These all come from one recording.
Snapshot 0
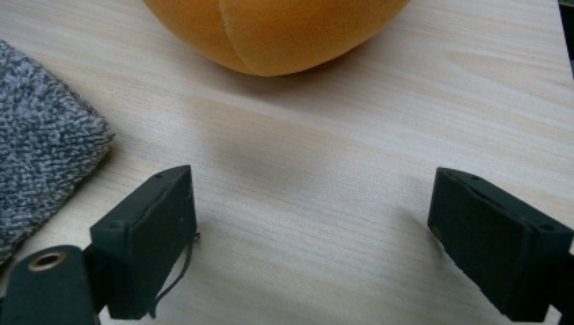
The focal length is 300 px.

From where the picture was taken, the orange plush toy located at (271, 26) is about 3 inches away.
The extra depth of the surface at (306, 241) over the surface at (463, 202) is 1 inch.
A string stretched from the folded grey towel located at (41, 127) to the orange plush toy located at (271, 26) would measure 3 inches.
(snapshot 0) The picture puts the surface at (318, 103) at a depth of 5 inches.
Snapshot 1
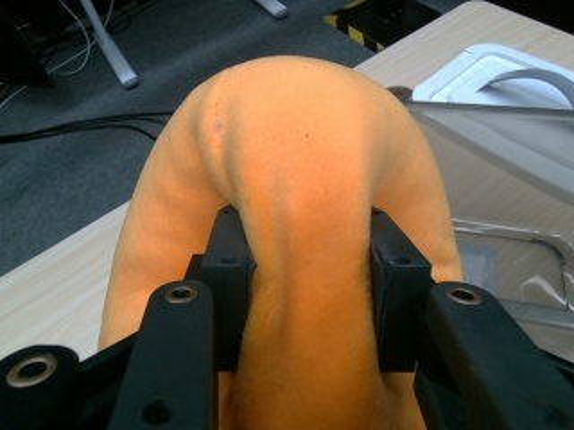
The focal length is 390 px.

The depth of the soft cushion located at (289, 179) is 3 inches.
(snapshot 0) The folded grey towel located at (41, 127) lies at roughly 4 inches from the camera.
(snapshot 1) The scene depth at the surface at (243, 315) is 3 inches.
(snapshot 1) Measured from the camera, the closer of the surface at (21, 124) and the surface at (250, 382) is the surface at (250, 382).
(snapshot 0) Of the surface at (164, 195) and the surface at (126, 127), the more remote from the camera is the surface at (126, 127).
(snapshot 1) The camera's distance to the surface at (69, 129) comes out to 59 inches.
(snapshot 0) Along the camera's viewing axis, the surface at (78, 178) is 4 inches out.
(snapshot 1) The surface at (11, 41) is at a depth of 53 inches.
